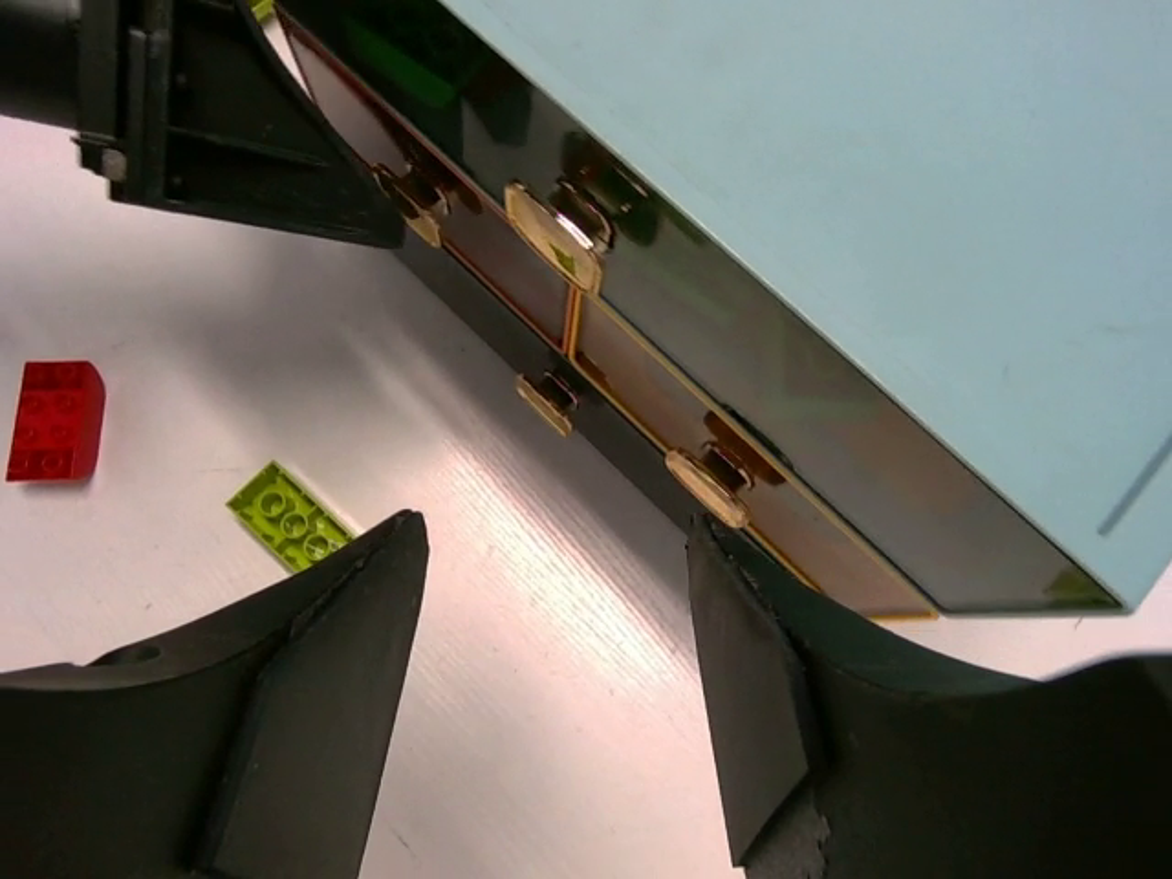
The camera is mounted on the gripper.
Which of these is closer to the viewer: the drawer knob or the yellow-green lego seen at (x=290, y=513)? Format: JSON
Answer: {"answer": "drawer knob"}
From this vantage point, how far off is the red lego seen at (x=55, y=423) in cm? Format: JSON
Answer: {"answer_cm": 35.9}
Please determine how far apart the drawer knob seen at (x=705, y=486) and the red lego seen at (x=55, y=423) are. [cm] Format: JSON
Answer: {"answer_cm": 33.0}
The red lego seen at (x=55, y=423), length end to end in cm? Format: JSON
Answer: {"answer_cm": 6.3}
